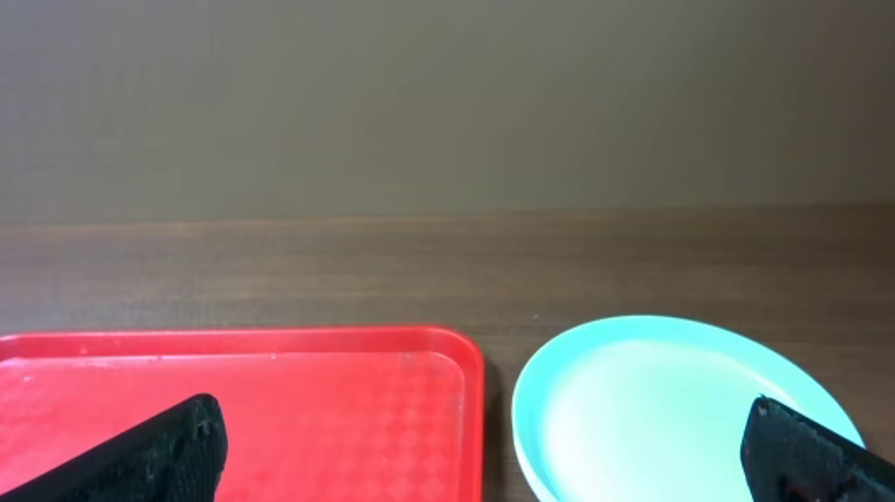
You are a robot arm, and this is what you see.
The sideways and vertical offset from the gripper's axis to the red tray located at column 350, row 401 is 9.1 cm to the left and 18.7 cm down.
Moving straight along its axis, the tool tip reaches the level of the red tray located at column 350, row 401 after 20.7 cm.
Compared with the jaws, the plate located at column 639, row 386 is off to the right.
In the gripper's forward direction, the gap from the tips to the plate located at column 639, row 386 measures 20.3 cm.
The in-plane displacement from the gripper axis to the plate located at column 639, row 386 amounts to 10.0 cm to the right and 17.0 cm down.
